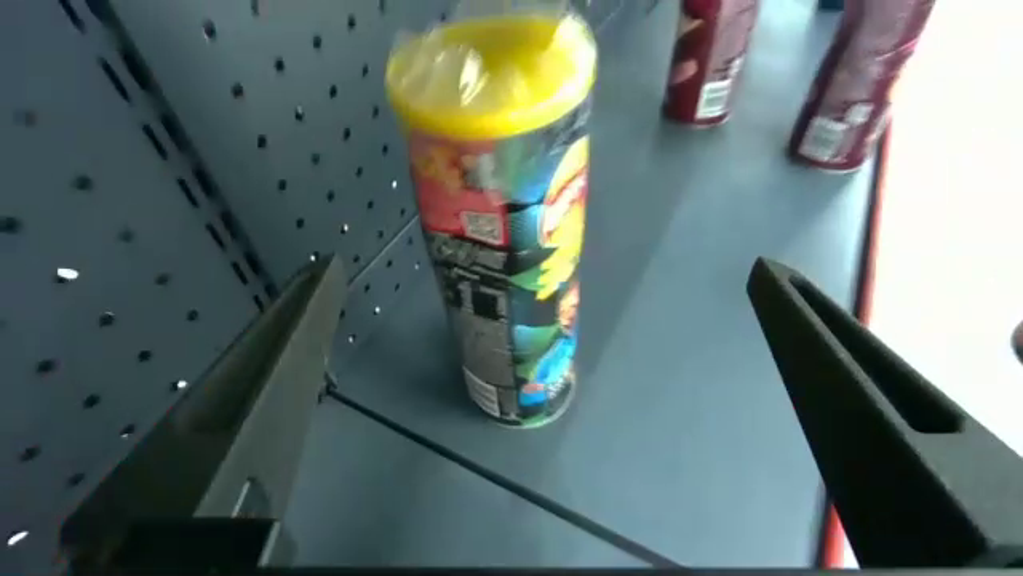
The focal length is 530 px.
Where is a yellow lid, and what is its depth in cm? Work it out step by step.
Location: (488, 77)
Edge pixels: (389, 92), (594, 62)
Span in the image = sqrt((594 - 389)^2 + (92 - 62)^2) = 207 px
Real span: about 7.0 cm
Depth = focal length * real span / span in the image = 530 * 7.0 / 207 = 17.9 cm
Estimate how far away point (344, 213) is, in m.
0.321
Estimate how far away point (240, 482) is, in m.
0.077
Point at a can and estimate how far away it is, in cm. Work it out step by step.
Location: (720, 66)
Edge pixels: (674, 54), (740, 65)
Span in the image = sqrt((740 - 674)^2 + (65 - 54)^2) = 67 px
Real span: about 6.0 cm
Depth = focal length * real span / span in the image = 530 * 6.0 / 67 = 47.5 cm
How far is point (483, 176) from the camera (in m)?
0.180
